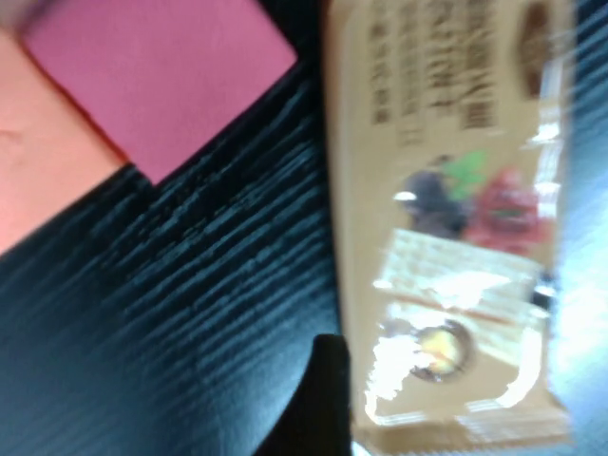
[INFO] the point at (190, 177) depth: 0.15 m
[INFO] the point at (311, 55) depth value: 0.14 m
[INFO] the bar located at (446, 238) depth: 0.14 m
